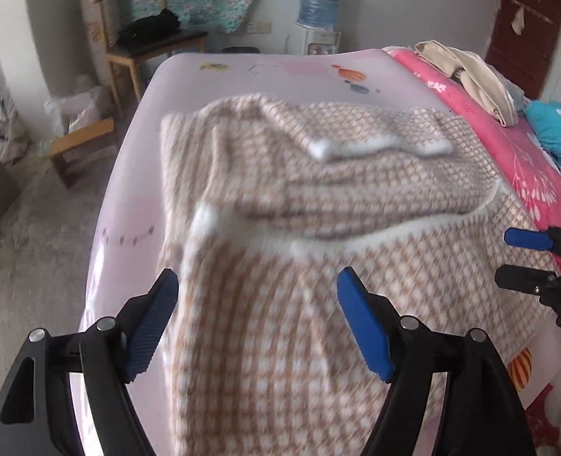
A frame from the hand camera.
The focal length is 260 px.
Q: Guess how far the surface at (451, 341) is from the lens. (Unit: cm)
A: 7.0 cm
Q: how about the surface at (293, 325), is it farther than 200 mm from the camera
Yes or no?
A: no
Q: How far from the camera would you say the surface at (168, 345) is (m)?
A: 0.168 m
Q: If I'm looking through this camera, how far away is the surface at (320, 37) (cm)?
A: 132.2 cm
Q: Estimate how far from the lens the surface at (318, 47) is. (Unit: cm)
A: 139.0 cm
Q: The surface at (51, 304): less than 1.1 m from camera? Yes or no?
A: yes
